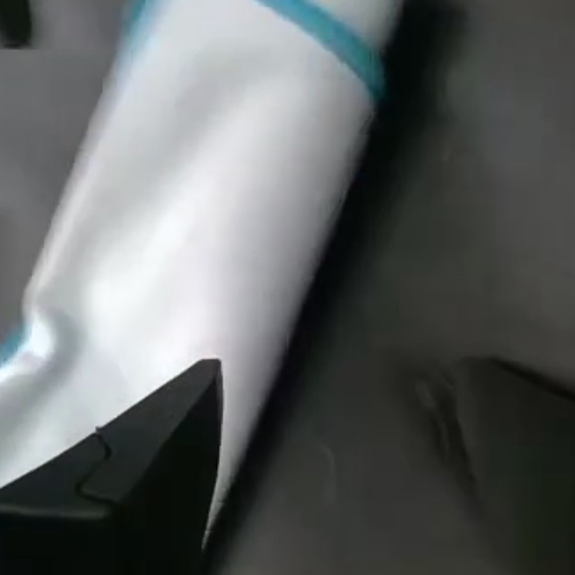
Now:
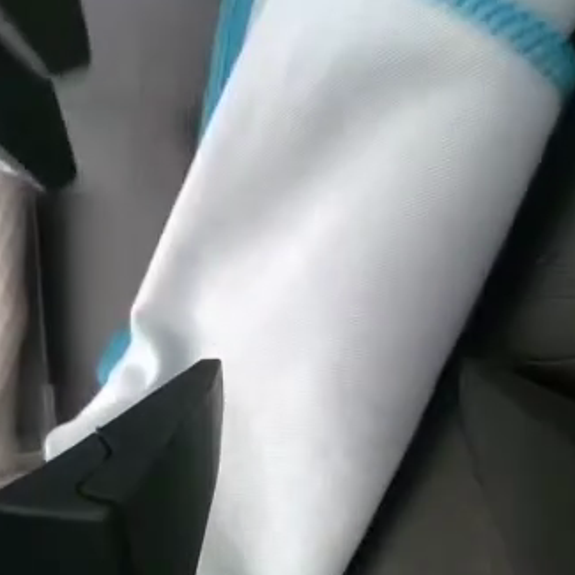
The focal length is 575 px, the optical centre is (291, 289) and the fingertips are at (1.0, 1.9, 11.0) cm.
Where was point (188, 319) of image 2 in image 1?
[83, 300]
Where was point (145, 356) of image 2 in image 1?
[42, 340]
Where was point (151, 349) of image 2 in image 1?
[48, 333]
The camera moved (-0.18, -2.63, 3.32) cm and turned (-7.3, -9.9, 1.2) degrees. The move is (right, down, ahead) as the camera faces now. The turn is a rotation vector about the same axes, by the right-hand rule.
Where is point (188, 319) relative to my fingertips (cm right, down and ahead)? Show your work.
In image 1: (83, 300)
Lens distortion: small
Corrected for the turn = (83, 300) rotated by (7.3, 9.9, -1.2) degrees = (189, 231)
Parallax in y = 231 - 319 = -88 px
Pixels from centre = 231 - 289 = -58 px
Depth = (focal length * move down - pixels from centre * move ahead) / parallax = (575 * (-2.63) - (-58) * 3.32) / (-88) = (-1512.25 - (-192.56)) / (-88) = -1319.69 / (-88) = 15.0 cm
Right of the camera = (x - centre x) * depth / focal length = (188 - 291) * 15.0 / 575 = -2.7 cm
Down from the camera = (y - centre y) * depth / focal length = (319 - 289) * 15.0 / 575 = 0.8 cm
Offset = (right, down, depth) - fingertips = (-2.7, 0.8, 15.0) - (1.0, 1.9, 11.0) = (-3.7, -1.1, 4.0) cm
Is that point where the fingertips would close? no
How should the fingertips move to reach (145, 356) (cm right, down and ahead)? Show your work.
In image 1: (42, 340)
Lens distortion: small
Corrected for the turn = (42, 340) rotated by (7.3, 9.9, -1.2) degrees = (154, 270)
Parallax in y = 270 - 356 = -86 px
Pixels from centre = 270 - 289 = -19 px
Depth = (focal length * move down - pixels from centre * move ahead) / parallax = (575 * (-2.63) - (-19) * 3.32) / (-86) = (-1512.25 - (-63.08)) / (-86) = -1449.17 / (-86) = 16.9 cm
Right of the camera = (x - centre x) * depth / focal length = (145 - 291) * 16.9 / 575 = -4.3 cm
Down from the camera = (y - centre y) * depth / focal length = (356 - 289) * 16.9 / 575 = 2.0 cm
Offset = (right, down, depth) - fingertips = (-4.3, 2.0, 16.9) - (1.0, 1.9, 11.0) = (-5.3, 0.1, 5.9) cm
Is that point where the fingertips would close? no
